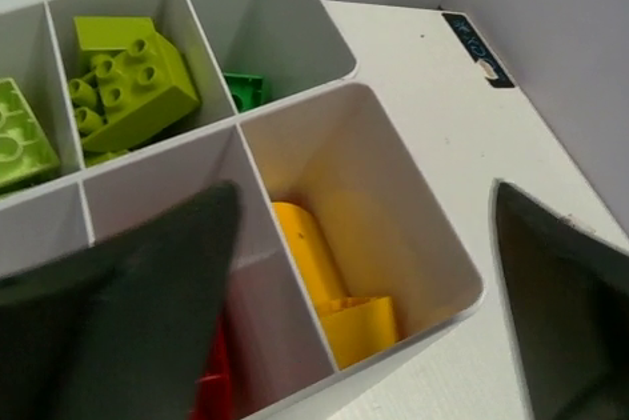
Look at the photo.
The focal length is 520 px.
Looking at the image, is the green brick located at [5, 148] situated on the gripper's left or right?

Left, judging by the image.

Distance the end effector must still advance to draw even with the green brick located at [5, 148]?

The green brick located at [5, 148]: 5.2 cm.

